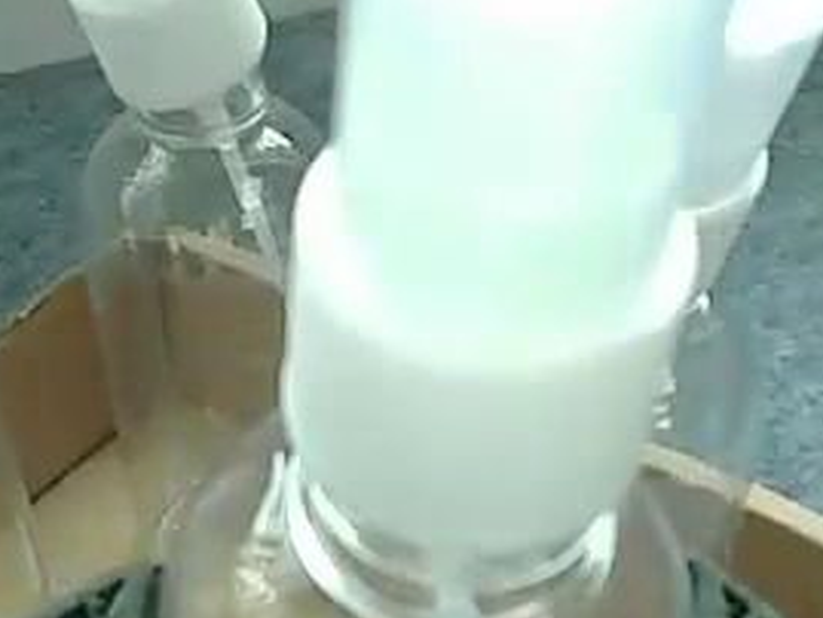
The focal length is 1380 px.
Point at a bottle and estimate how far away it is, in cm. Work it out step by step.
Pixel: (194, 178)
Edges: (93, 153), (301, 113)
Apparent span = √((301 - 93)² + (153 - 113)²) = 212 px
Real span ≈ 3.1 cm
Distance from the camera = focal length · real span / apparent span = 1380 · 3.1 / 212 = 20.2 cm
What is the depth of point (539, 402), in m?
0.072
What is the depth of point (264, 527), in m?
0.098
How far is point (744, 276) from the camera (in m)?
0.319
